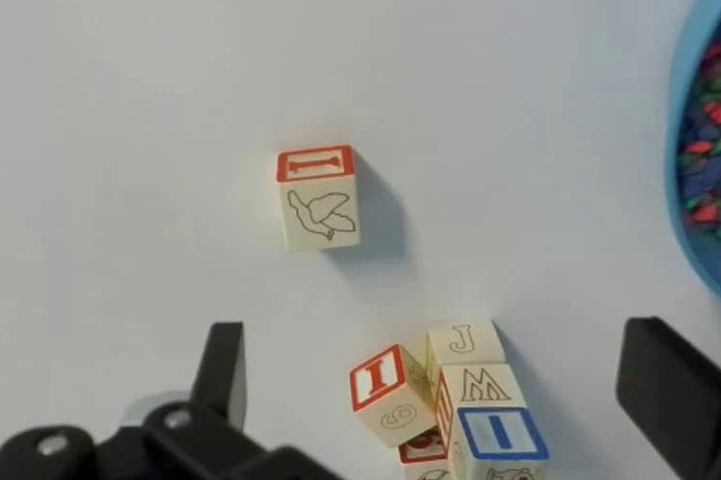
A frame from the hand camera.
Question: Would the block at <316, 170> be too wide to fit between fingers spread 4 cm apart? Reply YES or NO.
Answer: NO.

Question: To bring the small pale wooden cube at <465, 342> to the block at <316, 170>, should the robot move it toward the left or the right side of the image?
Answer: left

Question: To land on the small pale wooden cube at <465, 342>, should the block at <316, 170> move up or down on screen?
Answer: down

